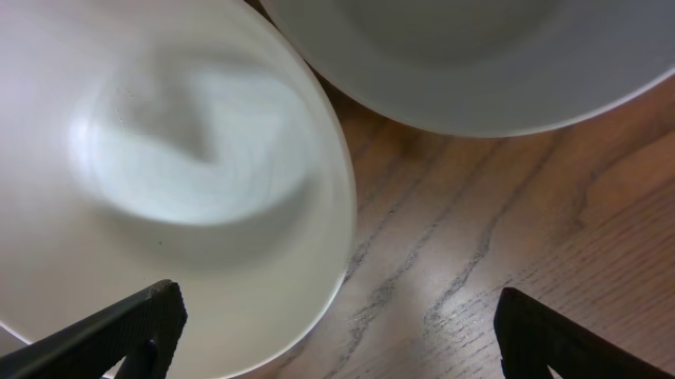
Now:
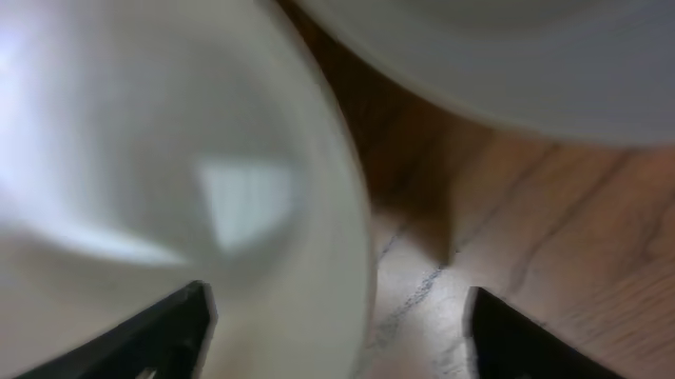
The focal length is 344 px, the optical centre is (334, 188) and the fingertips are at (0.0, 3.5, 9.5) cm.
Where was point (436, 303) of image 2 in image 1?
[422, 268]
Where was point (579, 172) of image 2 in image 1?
[519, 161]
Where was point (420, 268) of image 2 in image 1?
[407, 241]
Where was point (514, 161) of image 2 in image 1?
[470, 156]
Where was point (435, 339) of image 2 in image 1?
[424, 298]
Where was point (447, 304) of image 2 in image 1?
[431, 269]
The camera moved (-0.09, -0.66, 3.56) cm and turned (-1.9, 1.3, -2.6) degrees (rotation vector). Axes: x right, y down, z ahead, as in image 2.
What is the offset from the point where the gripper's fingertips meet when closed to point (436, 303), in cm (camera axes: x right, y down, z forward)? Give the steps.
Match in image 1: (422, 268)
Lens distortion: small
Corrected for the turn = (422, 268) rotated by (1.9, -1.3, 2.6) degrees = (410, 259)
Shift in y = 259 - 303 = -44 px
Pixels from centre = 259 - 188 = 71 px
Depth = (focal length * move down - pixels from centre * move ahead) / shift = (344 * (-0.66) - 71 * 3.56) / (-44) = (-227.04 - 252.76) / (-44) = -479.8 / (-44) = 10.9 cm
Right of the camera = (x - centre x) * depth / focal length = (436 - 334) * 10.9 / 344 = 3.2 cm
Down from the camera = (y - centre y) * depth / focal length = (303 - 188) * 10.9 / 344 = 3.6 cm
Offset = (right, down, depth) - fingertips = (3.2, 3.6, 10.9) - (0.0, 3.5, 9.5) = (3.2, 0.1, 1.4) cm
Between the fingers? maybe
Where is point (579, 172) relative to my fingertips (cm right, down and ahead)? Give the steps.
Match in image 1: (519, 161)
Lens distortion: small
Corrected for the turn = (519, 161) rotated by (1.9, -1.3, 2.6) degrees = (511, 158)
Shift in x = 511 - 579 = -68 px
Pixels from centre = 511 - 334 = 177 px
Depth = (focal length * move right - pixels from centre * move ahead) / shift = (344 * (-0.09) - 177 * 3.56) / (-68) = (-30.96 - 630.12) / (-68) = -661.08 / (-68) = 9.7 cm
Right of the camera = (x - centre x) * depth / focal length = (579 - 334) * 9.7 / 344 = 6.9 cm
Down from the camera = (y - centre y) * depth / focal length = (172 - 188) * 9.7 / 344 = -0.5 cm
Offset = (right, down, depth) - fingertips = (6.9, -0.5, 9.7) - (0.0, 3.5, 9.5) = (6.9, -4.0, 0.2) cm
Between the fingers? no
